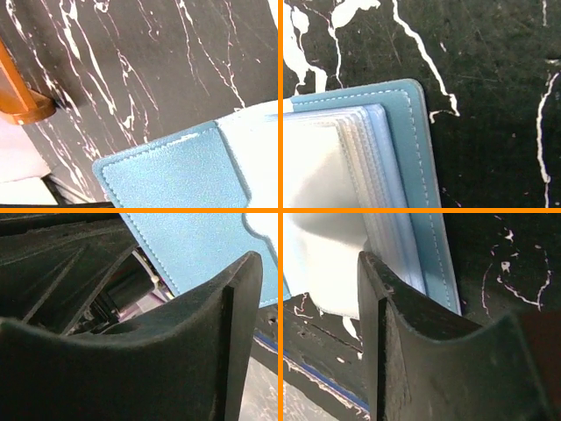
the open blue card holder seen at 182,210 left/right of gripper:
Left.
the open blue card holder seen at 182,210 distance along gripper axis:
3.4 cm.
